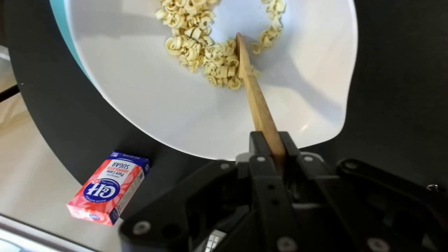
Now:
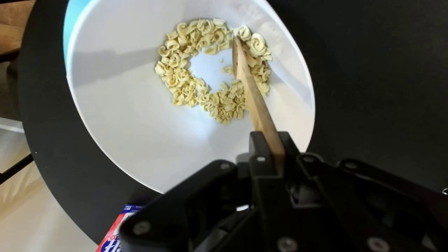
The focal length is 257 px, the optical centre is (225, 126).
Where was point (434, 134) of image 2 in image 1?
[436, 129]
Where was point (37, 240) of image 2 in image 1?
[21, 172]
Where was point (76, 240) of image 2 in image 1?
[60, 177]
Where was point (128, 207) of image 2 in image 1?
[116, 154]
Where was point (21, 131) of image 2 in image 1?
[7, 58]
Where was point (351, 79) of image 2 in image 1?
[369, 59]
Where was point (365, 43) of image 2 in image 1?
[394, 21]
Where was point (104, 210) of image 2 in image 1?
[91, 153]
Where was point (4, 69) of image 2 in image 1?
out of view
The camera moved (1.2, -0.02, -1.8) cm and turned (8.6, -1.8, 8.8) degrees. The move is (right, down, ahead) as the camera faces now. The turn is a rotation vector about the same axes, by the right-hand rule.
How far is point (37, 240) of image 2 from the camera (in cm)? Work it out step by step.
Match in image 1: (21, 172)
Lens distortion: small
With the camera's turn undone = (21, 172) rotated by (-8.6, 1.8, -8.8) degrees = (37, 243)
Parallax in y = 243 - 240 = 3 px, too small to triangulate
Depth ≈ 102.3 cm
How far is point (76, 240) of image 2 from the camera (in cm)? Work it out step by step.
Match in image 1: (60, 177)
Lens distortion: small
With the camera's turn undone = (60, 177) rotated by (-8.6, 1.8, -8.8) degrees = (76, 242)
Parallax in y = 242 - 240 = 2 px, too small to triangulate
Depth ≈ 102.7 cm
